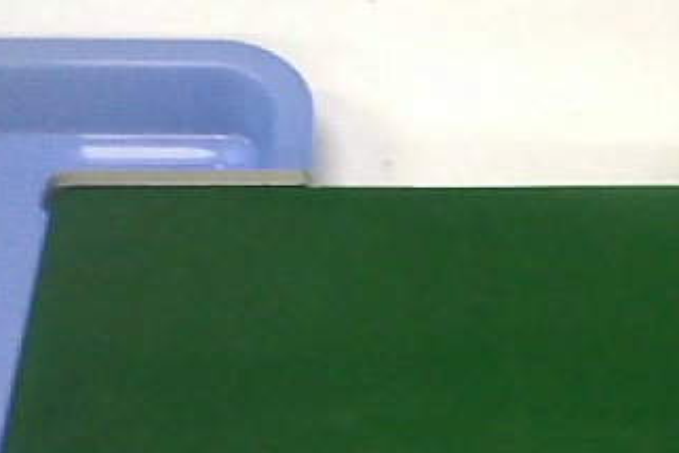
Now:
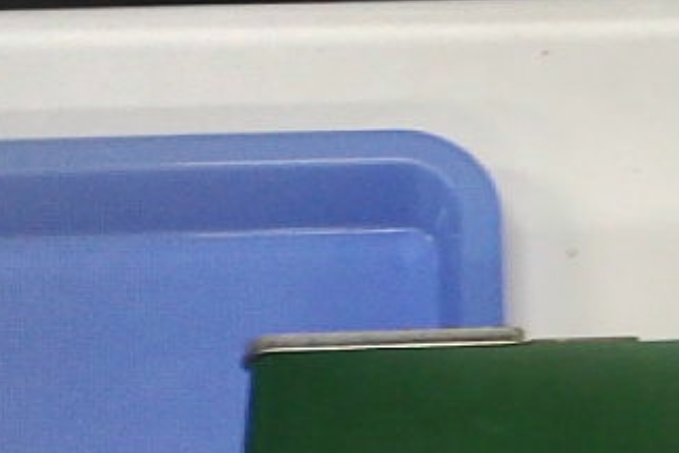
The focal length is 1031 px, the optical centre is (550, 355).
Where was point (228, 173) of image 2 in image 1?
[52, 70]
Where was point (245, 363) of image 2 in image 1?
[44, 202]
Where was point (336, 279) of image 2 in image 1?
hidden
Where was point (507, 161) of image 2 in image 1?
[330, 86]
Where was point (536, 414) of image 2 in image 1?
[321, 245]
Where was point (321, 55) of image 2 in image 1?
out of view
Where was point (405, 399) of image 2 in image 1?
[196, 230]
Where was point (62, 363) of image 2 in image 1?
out of view
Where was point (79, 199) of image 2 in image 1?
out of view
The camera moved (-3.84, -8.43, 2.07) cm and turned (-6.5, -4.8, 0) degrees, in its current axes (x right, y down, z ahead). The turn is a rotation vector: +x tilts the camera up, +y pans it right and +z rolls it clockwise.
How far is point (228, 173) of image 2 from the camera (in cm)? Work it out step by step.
Same point in image 1: (52, 70)
Lens distortion: small
Corrected for the turn = (52, 70) rotated by (6.5, 4.8, 0) degrees = (138, -47)
Parallax in y = -47 - 173 = -220 px
Pixels from centre = -47 - 355 = -402 px
Depth = (focal length * move down - pixels from centre * move ahead) / parallax = (1031 * (-8.43) - (-402) * 2.07) / (-220) = (-8691.33 - (-832.14)) / (-220) = -7859.19 / (-220) = 35.7 cm
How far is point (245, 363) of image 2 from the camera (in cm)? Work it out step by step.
Same point in image 1: (44, 202)
Lens distortion: small
Corrected for the turn = (44, 202) rotated by (6.5, 4.8, 0) degrees = (137, 88)
Parallax in y = 88 - 363 = -275 px
Pixels from centre = 88 - 355 = -267 px
Depth = (focal length * move down - pixels from centre * move ahead) / parallax = (1031 * (-8.43) - (-267) * 2.07) / (-275) = (-8691.33 - (-552.69)) / (-275) = -8138.64 / (-275) = 29.6 cm
